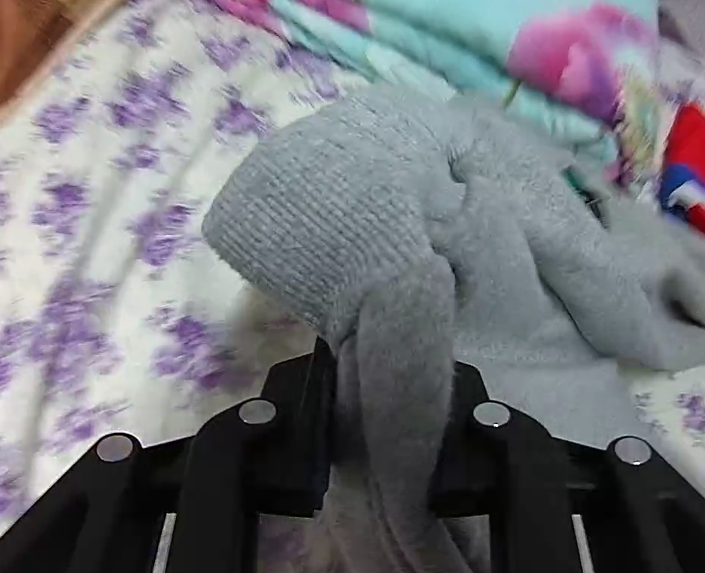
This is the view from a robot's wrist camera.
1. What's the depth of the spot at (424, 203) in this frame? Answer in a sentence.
The depth of the spot at (424, 203) is 10.4 cm.
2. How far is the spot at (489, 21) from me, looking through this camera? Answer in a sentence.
The distance from the camera to the spot at (489, 21) is 28.7 cm.
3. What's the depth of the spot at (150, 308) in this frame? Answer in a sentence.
Looking through the camera, the spot at (150, 308) is about 26.1 cm away.
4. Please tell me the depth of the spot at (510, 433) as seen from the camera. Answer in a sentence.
The spot at (510, 433) is at a depth of 7.0 cm.
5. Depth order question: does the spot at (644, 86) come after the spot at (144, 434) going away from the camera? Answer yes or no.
Yes.
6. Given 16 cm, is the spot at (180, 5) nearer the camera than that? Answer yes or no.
No.
